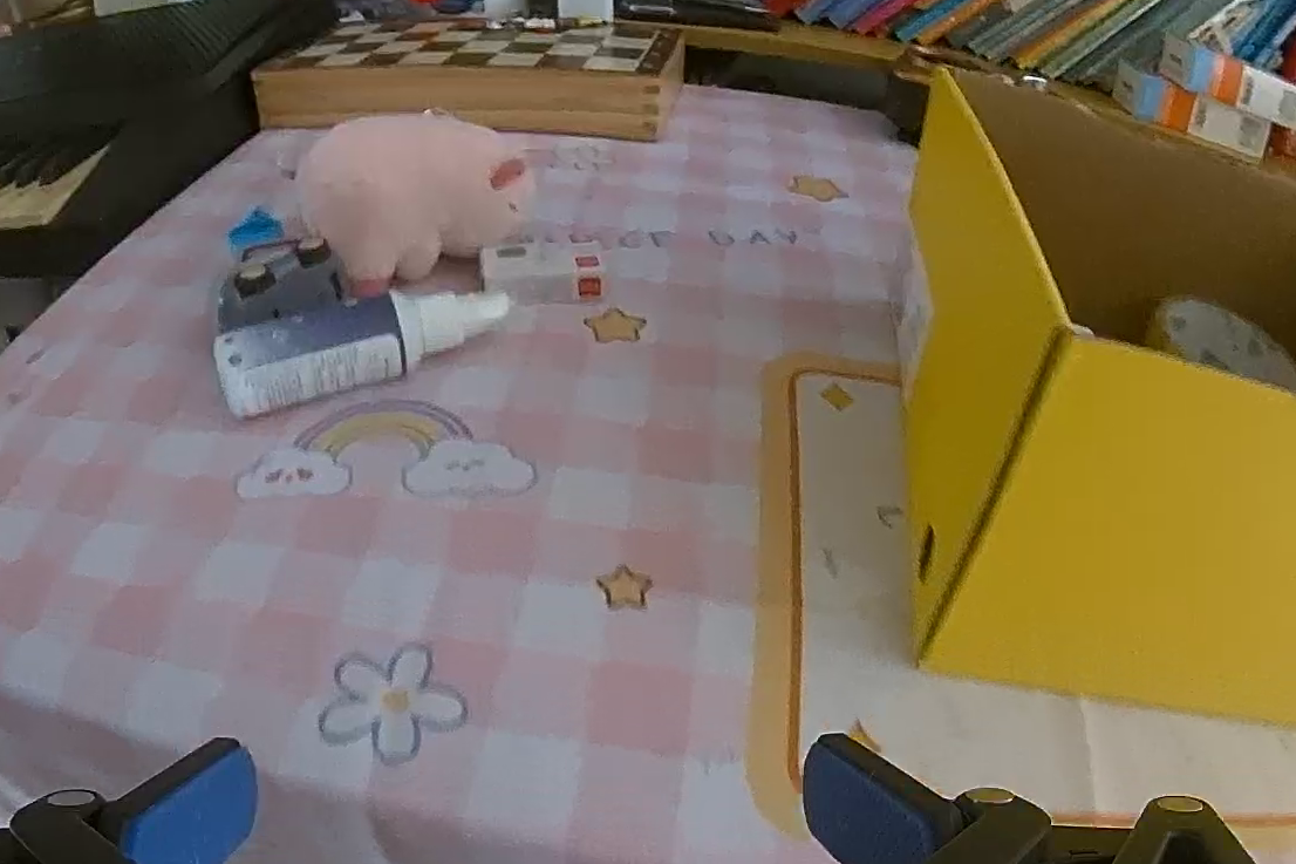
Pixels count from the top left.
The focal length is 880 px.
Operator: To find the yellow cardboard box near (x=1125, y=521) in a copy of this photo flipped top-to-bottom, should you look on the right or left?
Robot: right
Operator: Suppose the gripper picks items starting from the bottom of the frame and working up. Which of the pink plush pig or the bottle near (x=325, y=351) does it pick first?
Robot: the bottle
